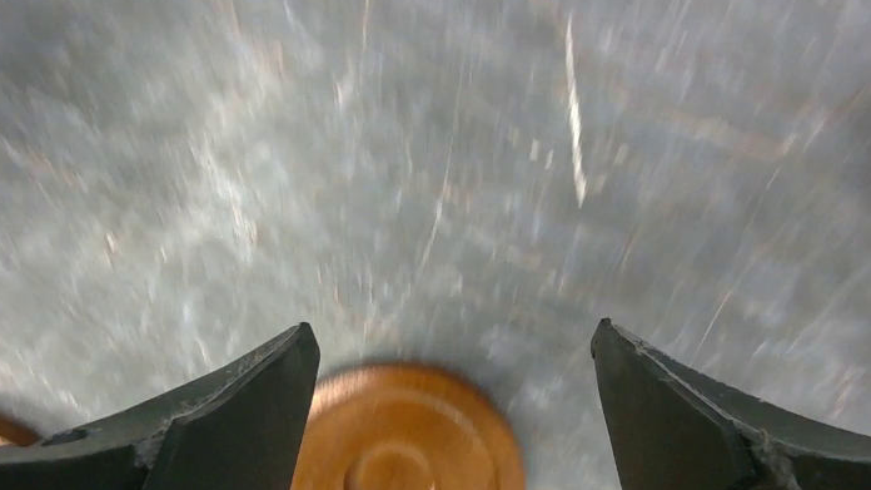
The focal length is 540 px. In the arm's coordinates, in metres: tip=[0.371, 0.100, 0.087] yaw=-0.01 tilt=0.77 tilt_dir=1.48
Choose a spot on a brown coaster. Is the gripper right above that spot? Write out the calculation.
Brown coaster: pixel (409, 476)
Where the gripper would land: (442, 296)
Gap right in the image ≈ -0.015 m
Gap up in the image ≈ -0.076 m
Image right, in the arm's axes = (cos(yaw), sin(yaw)) = (cos(-0.01), sin(-0.01)) = (1.000, -0.010)
Image up, in the arm's axes = (-sin(yaw), cos(yaw)) = (0.010, 1.000)
Move = gap right × image right + gap up × image up = -0.015 × (1.000, -0.010) + (-0.076) × (0.010, 1.000) = (-0.016, -0.076) m
New position = tip + move = (0.371, 0.100) + (-0.016, -0.076) = (0.355, 0.024) m
Distance to move = √((-0.016)² + (-0.076)²) = 0.078 m
Lined up (within 0.02 m)? 0.078 ≥ 0.02, so no
